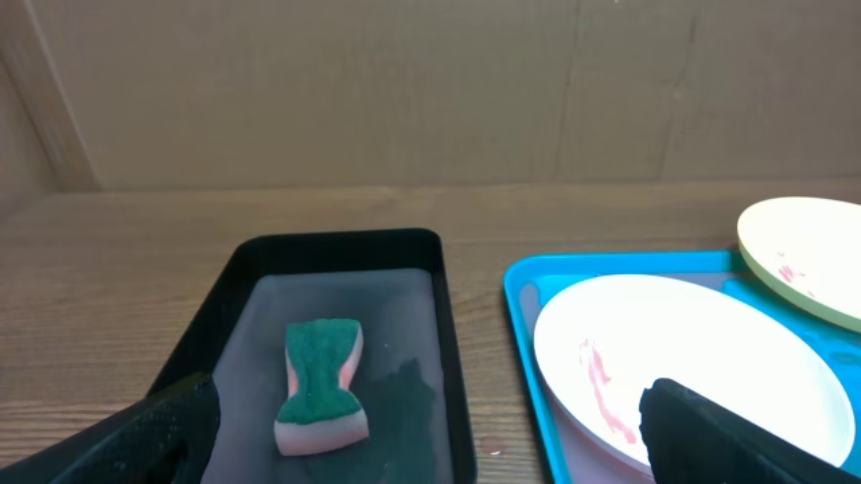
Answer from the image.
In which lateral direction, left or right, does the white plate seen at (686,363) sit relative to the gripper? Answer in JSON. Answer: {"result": "right"}
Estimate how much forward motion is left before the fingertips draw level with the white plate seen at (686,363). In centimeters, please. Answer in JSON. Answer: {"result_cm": 17.5}
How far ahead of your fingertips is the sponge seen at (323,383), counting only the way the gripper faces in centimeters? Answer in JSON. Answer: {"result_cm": 14.2}
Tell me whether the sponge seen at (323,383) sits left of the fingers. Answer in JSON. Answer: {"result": true}
